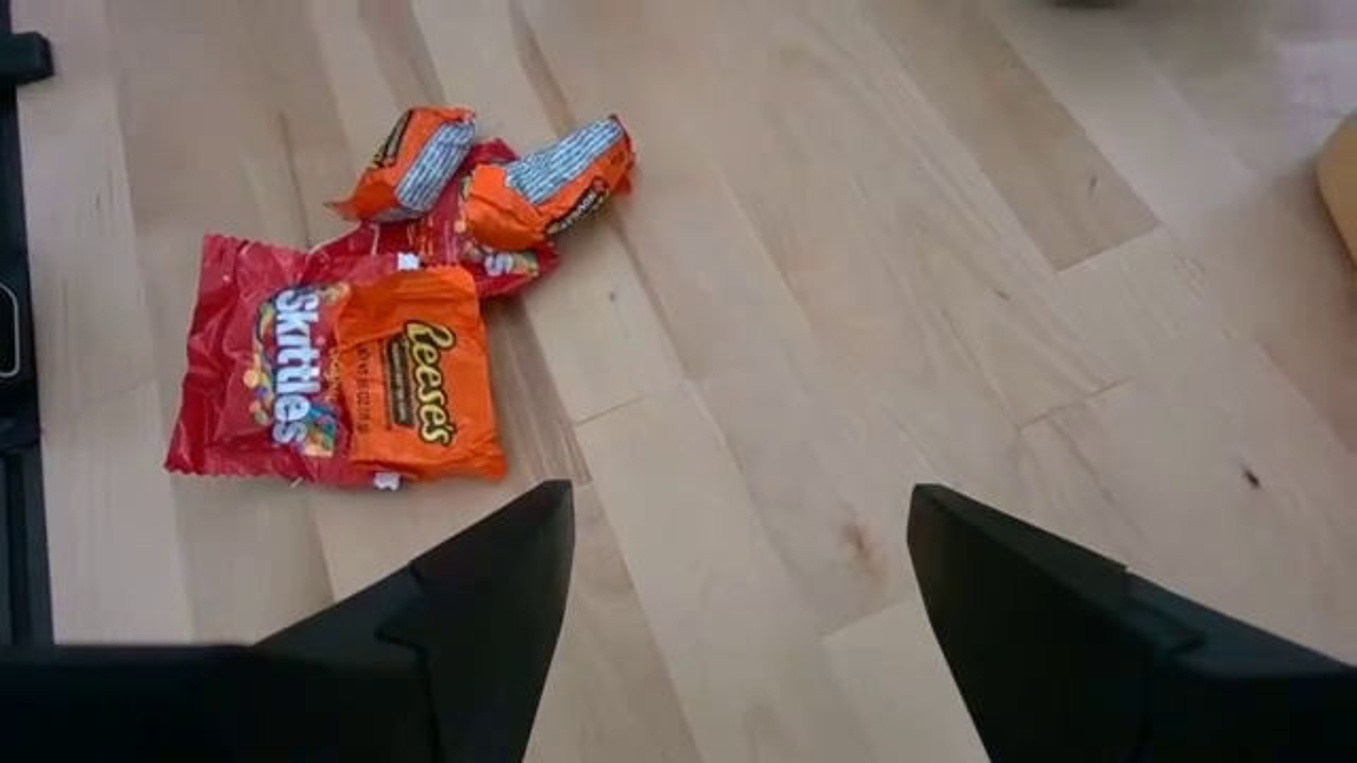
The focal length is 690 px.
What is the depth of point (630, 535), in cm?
22.7
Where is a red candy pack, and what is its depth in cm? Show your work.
Pixel: (261, 424)
Edge pixels: (268, 473), (293, 250)
Apparent size = √((293 - 268)² + (473 - 250)²) = 224 px
Real size ≈ 7.9 cm
Distance from the camera = focal length × real size / apparent size = 690 × 7.9 / 224 = 24.3 cm
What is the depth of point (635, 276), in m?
0.259
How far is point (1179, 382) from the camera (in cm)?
23.6
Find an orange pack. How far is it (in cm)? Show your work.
Pixel: (412, 361)
Edge pixels: (400, 272), (430, 477)
Apparent size = √((430 - 400)² + (477 - 272)²) = 207 px
Real size ≈ 6.9 cm
Distance from the camera = focal length × real size / apparent size = 690 × 6.9 / 207 = 23.0 cm
